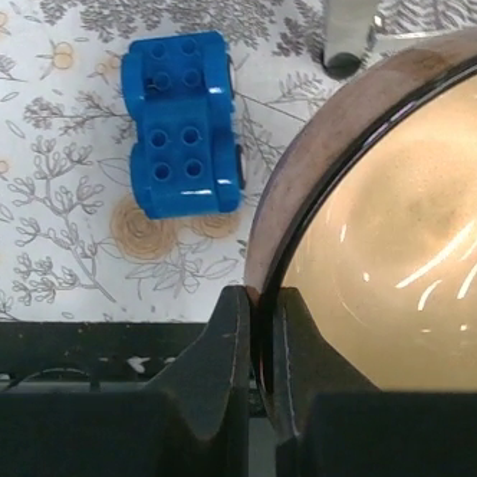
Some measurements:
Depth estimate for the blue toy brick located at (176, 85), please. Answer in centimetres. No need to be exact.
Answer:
32cm.
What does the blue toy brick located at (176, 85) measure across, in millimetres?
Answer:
47mm.
